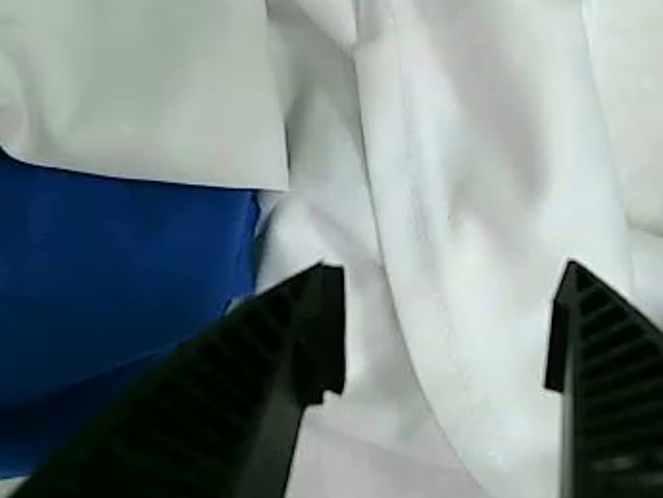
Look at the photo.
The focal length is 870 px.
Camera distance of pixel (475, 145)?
Estimated at 213mm.
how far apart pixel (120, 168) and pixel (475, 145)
It's about 87mm.
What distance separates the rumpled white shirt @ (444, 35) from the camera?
Roughly 212mm from the viewpoint.
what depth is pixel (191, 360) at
Depth: 110mm.
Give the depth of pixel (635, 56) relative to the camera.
It's about 235mm away.
